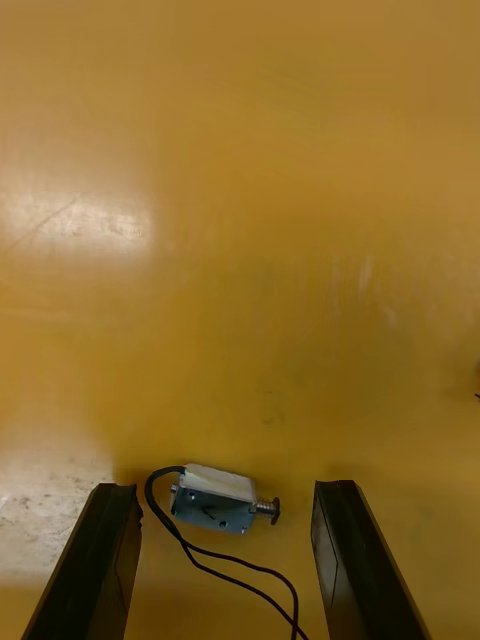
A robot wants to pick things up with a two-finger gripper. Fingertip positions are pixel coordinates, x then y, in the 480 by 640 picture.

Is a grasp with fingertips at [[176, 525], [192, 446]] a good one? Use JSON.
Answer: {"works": true}

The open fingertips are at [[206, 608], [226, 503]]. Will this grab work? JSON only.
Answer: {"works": false, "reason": "finger_hits_object"}

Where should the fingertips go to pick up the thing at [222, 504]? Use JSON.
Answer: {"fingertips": [[213, 547], [239, 437]]}

